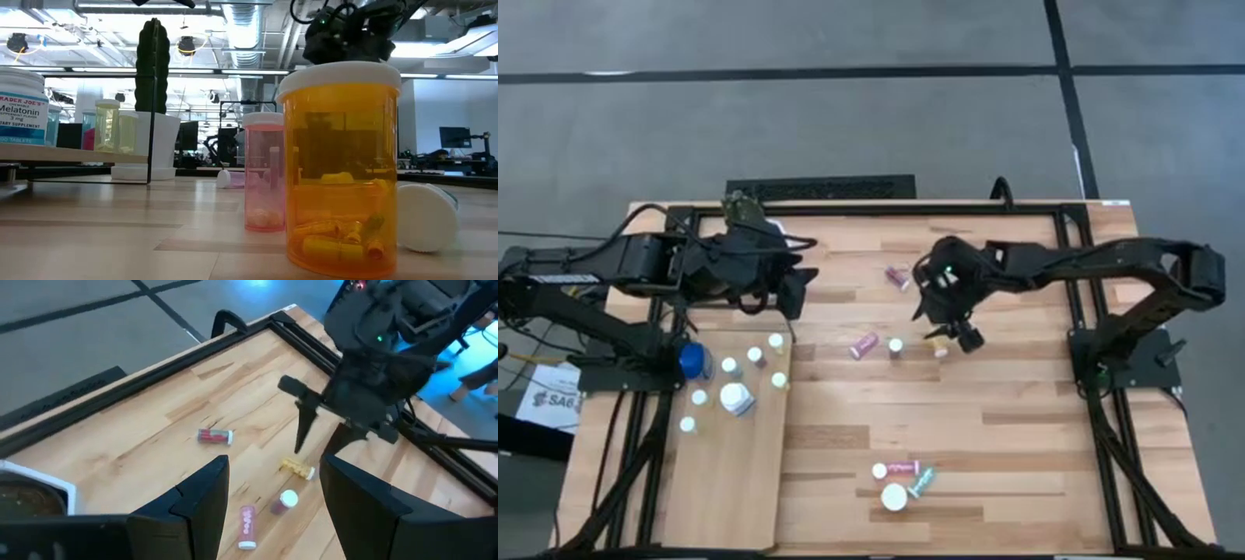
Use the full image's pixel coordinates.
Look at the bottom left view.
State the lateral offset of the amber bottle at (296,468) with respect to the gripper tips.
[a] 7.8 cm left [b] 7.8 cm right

b

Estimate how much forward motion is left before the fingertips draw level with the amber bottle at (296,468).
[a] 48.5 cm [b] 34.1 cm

b

